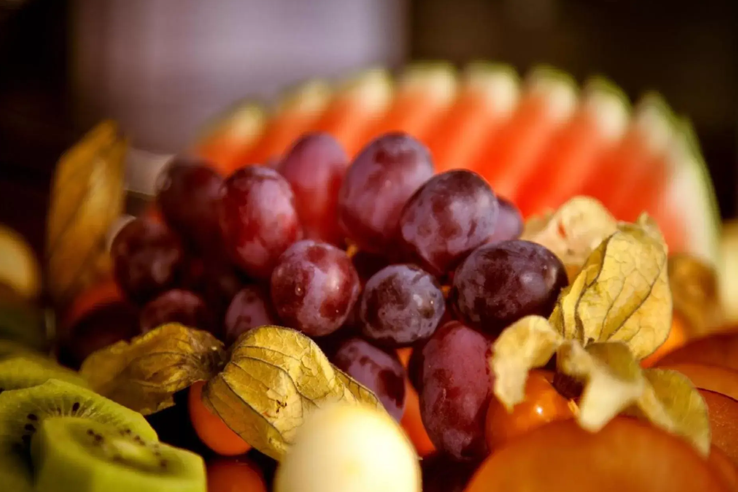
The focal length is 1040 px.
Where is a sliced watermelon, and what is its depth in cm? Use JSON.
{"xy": [506, 139], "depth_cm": 41.6}
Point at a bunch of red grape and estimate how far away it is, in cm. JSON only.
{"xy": [349, 267], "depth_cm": 24.1}
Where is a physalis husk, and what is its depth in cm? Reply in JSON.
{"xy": [608, 339], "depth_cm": 23.4}
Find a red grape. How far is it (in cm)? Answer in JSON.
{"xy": [457, 388], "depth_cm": 22.9}
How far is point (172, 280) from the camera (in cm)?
28.1
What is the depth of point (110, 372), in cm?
25.0
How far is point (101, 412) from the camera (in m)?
0.228
